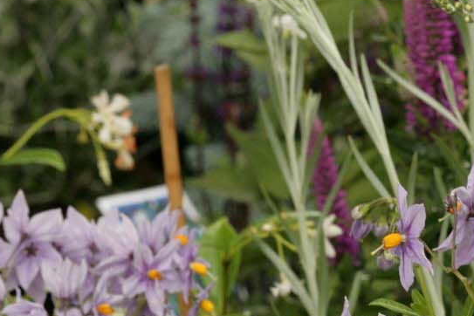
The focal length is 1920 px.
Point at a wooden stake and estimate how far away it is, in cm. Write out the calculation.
Pixel: (169, 140)
Opposite edges: (161, 65), (178, 226)
Size in the image = sqrt((178 - 161)^2 + (226 - 65)^2) = 162 px
Real size: about 8.8 cm
Distance = focal length * real size / size in the image = 1920 * 8.8 / 162 = 104.3 cm
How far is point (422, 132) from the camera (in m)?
1.009
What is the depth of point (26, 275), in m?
0.874
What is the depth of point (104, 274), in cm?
87.0
